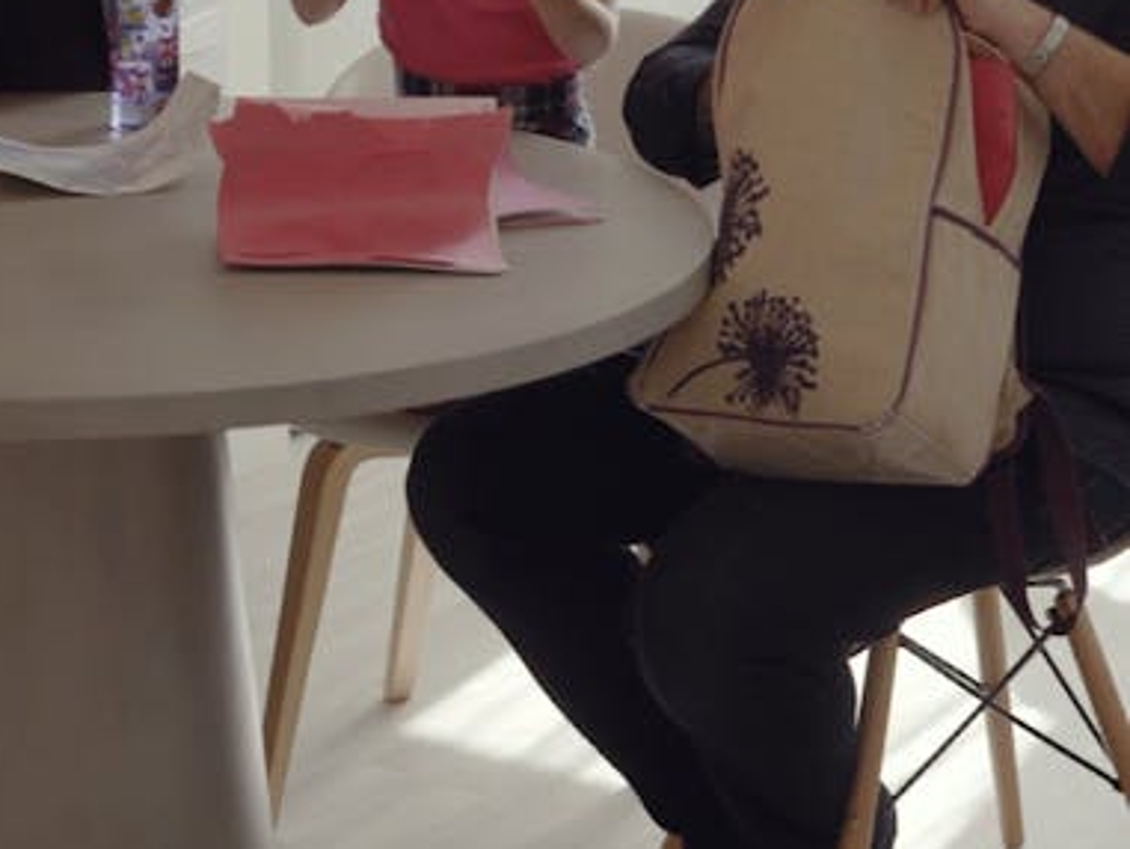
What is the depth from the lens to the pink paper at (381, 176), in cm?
231.4
